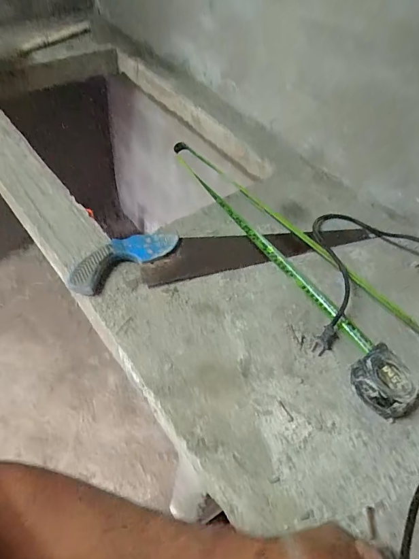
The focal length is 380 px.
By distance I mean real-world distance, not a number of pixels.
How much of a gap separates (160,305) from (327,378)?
27.7 centimetres

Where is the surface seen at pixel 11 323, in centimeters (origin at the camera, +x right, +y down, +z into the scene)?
(-93.6, 20.8, 181.4)

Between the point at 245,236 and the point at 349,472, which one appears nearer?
the point at 349,472

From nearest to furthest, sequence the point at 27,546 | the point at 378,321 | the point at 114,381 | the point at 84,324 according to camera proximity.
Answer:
the point at 27,546 → the point at 378,321 → the point at 114,381 → the point at 84,324

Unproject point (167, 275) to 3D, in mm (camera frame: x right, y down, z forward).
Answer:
(-71, -7, 647)

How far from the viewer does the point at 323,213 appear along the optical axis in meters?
0.82

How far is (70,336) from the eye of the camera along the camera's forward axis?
6.172 ft

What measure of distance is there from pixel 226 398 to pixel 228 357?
6.4 centimetres

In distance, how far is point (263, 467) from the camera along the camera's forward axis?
0.48 m

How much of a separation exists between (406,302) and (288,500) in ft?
1.36

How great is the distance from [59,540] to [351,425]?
1.300ft

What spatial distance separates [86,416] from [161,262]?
0.96 meters

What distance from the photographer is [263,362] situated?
0.57 meters

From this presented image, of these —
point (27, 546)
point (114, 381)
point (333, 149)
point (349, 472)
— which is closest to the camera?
point (27, 546)

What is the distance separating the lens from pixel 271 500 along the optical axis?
18.11 inches

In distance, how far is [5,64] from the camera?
5.137 ft

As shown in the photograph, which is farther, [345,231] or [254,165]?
[254,165]

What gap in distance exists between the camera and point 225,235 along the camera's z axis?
28.81 inches

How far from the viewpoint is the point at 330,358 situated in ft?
1.93

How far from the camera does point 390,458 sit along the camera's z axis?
507 mm

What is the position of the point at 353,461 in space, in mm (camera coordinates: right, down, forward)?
(188, 238, 500)

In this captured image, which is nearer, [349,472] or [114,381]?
[349,472]

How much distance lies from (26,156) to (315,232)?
2.127 ft
